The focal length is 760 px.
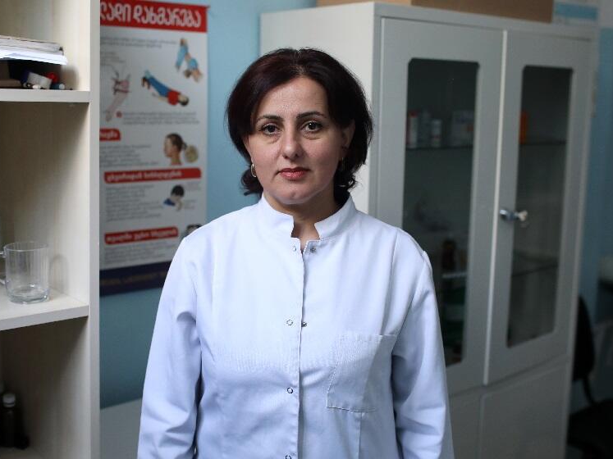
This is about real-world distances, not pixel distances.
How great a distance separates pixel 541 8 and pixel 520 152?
424 millimetres

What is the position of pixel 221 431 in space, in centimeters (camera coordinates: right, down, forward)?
(-15, 36, 136)

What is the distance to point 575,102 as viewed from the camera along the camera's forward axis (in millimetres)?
2467

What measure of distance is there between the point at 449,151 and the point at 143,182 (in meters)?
0.84

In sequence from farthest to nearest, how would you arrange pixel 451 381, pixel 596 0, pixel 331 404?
1. pixel 596 0
2. pixel 451 381
3. pixel 331 404

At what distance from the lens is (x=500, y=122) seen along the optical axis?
2.17m

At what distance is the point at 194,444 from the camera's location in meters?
1.41

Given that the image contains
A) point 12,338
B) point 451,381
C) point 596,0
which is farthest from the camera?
point 596,0

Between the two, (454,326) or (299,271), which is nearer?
(299,271)

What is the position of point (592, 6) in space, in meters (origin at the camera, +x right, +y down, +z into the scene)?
(1.18, -0.92, 3.21)

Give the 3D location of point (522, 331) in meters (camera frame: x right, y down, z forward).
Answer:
(0.70, 0.33, 2.50)

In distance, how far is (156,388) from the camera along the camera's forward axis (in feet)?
4.49

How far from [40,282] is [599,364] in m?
3.05

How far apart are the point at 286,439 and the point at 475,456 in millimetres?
1212

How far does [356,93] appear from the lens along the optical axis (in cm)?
138

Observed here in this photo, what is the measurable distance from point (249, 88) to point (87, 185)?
13.1 inches

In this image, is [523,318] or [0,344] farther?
[523,318]

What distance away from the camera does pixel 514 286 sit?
2.44 metres

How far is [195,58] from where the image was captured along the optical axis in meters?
1.95

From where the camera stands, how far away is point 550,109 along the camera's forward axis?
243 cm

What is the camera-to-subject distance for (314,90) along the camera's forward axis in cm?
130

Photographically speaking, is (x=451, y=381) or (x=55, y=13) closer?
(x=55, y=13)

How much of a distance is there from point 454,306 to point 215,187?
0.78 m
